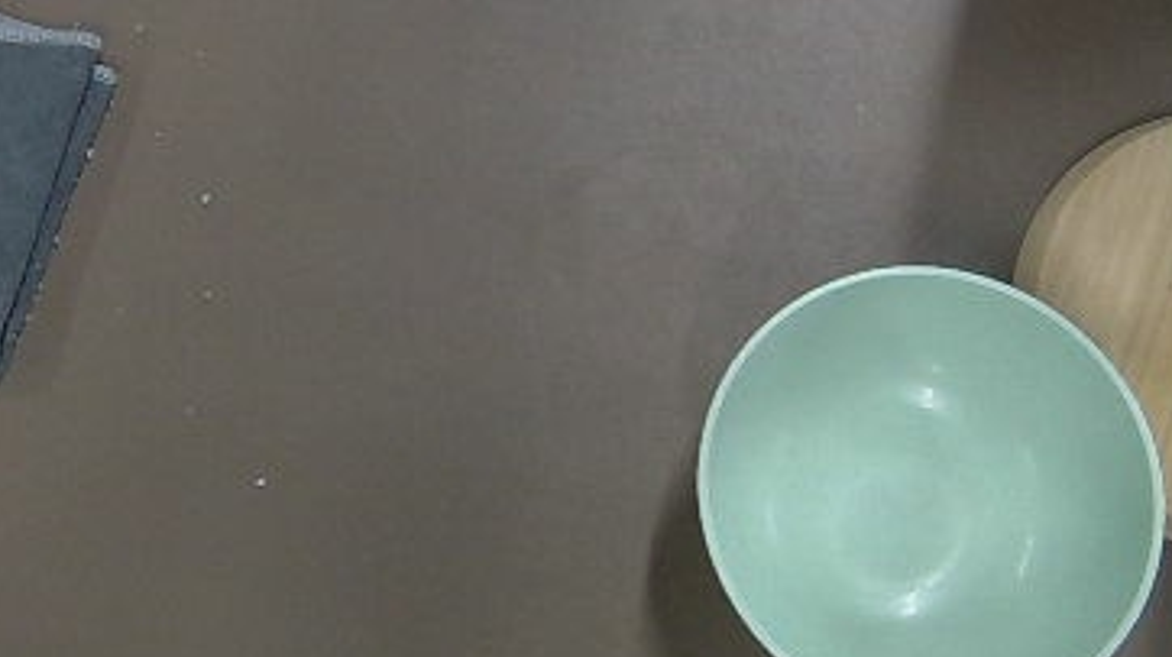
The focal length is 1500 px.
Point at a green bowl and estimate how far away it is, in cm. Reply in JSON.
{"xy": [927, 454], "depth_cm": 47.7}
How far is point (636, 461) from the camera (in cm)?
49.4
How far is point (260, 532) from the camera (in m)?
0.49
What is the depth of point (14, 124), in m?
0.52
